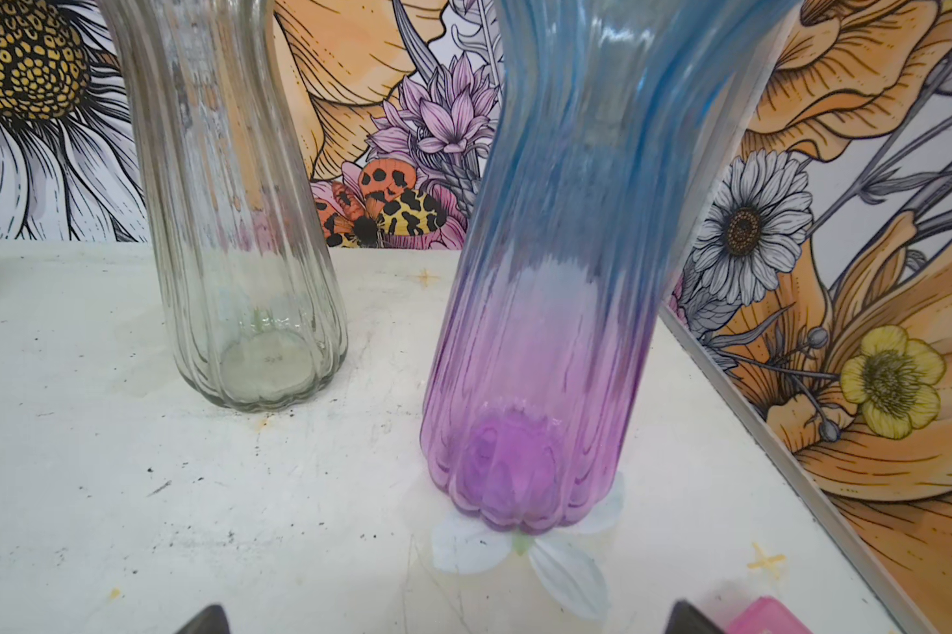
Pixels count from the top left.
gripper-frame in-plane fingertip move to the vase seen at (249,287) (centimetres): left 10.0, up 2.6
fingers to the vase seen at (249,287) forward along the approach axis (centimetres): 16.1
